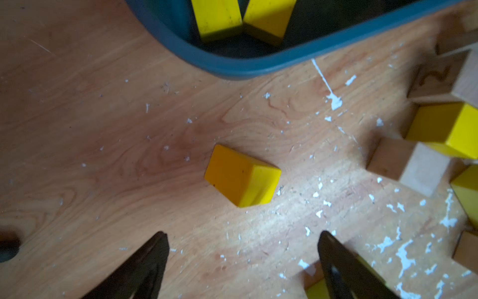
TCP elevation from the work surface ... 46 mm
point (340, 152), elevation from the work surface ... 0 mm
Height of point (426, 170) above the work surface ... 29 mm
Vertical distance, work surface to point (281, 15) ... 17 mm
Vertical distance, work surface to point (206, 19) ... 16 mm
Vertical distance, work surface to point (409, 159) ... 29 mm
